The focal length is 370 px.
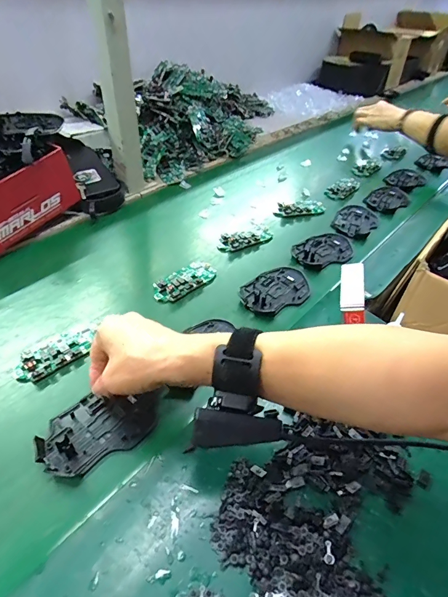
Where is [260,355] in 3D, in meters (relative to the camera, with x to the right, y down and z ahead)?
(0.027, 0.042, 0.275)

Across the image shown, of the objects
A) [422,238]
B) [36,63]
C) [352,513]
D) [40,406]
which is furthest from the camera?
[36,63]

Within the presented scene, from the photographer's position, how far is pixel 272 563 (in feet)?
0.900

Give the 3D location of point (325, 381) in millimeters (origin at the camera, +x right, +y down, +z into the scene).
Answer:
(72, 59, 263)

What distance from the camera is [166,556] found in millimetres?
277

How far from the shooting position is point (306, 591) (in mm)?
264

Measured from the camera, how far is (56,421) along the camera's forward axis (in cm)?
35.4

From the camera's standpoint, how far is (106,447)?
0.339 m

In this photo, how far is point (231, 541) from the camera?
28.4 centimetres

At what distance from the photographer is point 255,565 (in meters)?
0.274

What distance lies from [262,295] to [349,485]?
0.818 ft

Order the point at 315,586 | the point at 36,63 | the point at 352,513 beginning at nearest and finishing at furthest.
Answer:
1. the point at 315,586
2. the point at 352,513
3. the point at 36,63

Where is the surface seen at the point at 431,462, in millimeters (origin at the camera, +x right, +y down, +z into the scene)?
(193, 152, 344)

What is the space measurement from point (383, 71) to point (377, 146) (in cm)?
86.8

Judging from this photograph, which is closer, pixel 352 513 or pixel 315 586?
pixel 315 586

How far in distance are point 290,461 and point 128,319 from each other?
0.631 ft

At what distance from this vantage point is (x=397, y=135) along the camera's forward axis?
94.1cm

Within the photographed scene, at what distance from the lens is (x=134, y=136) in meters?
0.644

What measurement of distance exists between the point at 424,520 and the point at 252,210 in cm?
53.2

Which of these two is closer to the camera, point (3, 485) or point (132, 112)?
point (3, 485)

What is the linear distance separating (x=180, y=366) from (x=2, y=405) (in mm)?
217

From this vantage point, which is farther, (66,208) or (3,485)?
(66,208)

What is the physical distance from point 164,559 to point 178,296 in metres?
0.292
